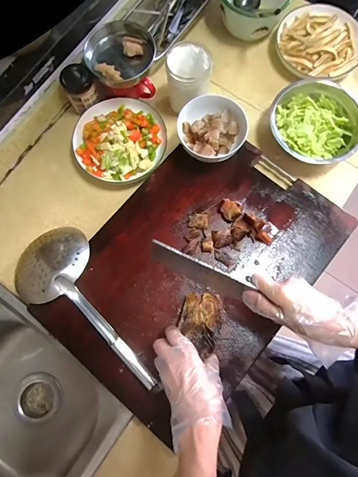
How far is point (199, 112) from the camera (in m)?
0.535
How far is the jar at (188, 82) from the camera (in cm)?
58.8
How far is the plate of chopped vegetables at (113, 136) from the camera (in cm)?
60.3
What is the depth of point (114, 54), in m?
0.569
